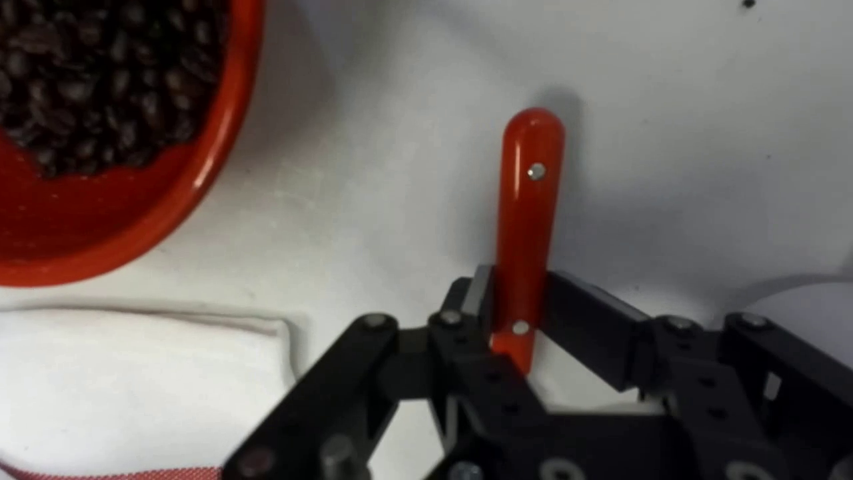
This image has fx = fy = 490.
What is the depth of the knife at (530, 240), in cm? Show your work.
Physical size ≈ 1.7 cm
Edge pixels: (497, 236), (550, 243)
Apparent size = √((550 - 497)² + (243 - 236)²) = 53 px
Depth = focal length · physical size / apparent size = 490 · 1.7 / 53 = 15.7 cm
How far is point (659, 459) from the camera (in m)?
0.084
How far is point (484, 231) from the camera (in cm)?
17.2
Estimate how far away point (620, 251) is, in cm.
16.9
